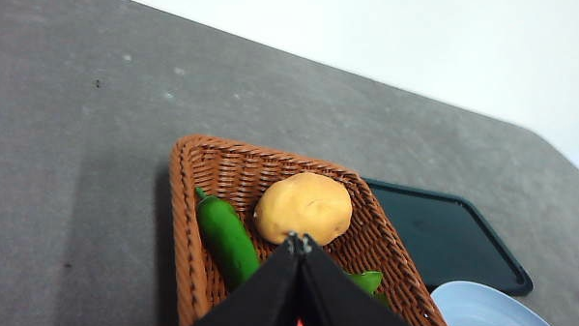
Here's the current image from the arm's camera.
Is the green pepper near column 226, row 237 found on the right side of the jaws from the camera's view? Reply YES or NO.
Answer:
NO
Along the gripper's forward direction, how far do the fingertips have left to the green pepper near column 226, row 237, in centimeters?
Answer:
17.2 cm
